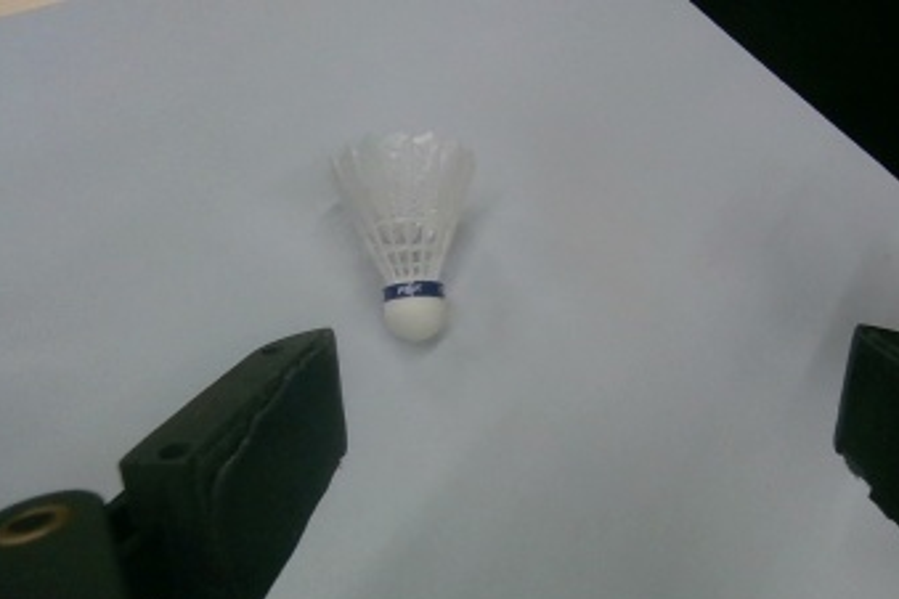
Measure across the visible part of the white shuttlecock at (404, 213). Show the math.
Actual size ≈ 8.1 cm
Endpoints: (404, 133), (404, 337)
Size in the image = 337 - 133 = 204 px
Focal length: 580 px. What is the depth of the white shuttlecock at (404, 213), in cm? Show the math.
Depth = focal length · actual size / size in the image = 580 · 8.1 / 204 = 23.0 cm
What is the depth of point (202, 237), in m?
0.24
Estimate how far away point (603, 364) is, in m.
0.28
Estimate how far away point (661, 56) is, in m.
0.40
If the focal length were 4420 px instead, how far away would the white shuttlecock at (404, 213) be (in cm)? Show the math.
Depth = focal length · actual size / size in the image = 4420 · 8.1 / 204 = 175.5 cm
